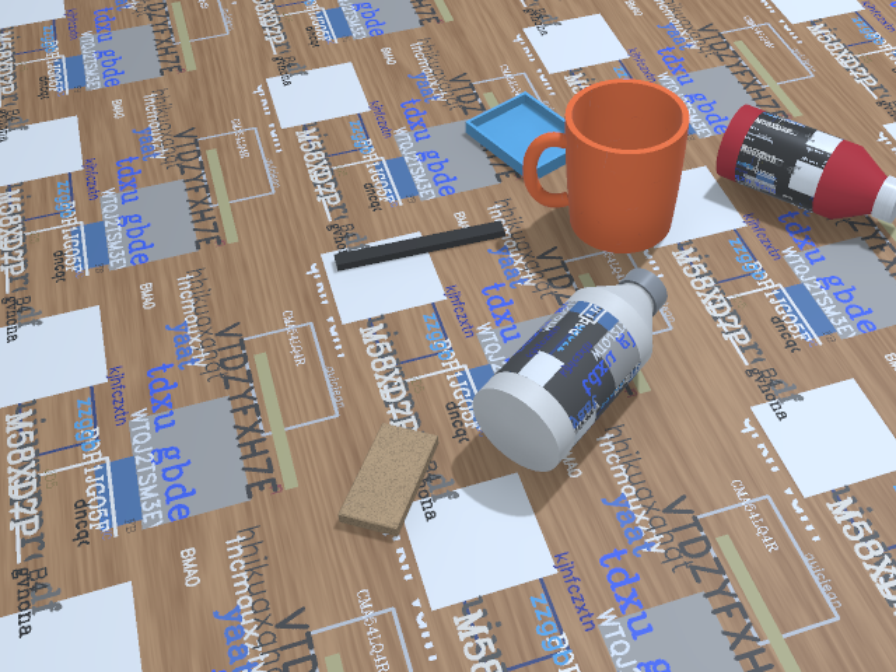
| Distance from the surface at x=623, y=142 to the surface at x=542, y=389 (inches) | 9.9 inches |
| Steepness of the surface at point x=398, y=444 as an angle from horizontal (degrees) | 0 degrees |
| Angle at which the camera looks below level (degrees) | 47 degrees |
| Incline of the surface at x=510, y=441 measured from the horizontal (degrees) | 90 degrees |
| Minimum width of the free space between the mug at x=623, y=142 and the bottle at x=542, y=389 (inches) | 2.1 inches |
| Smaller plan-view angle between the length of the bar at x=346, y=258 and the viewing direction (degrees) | 80 degrees |
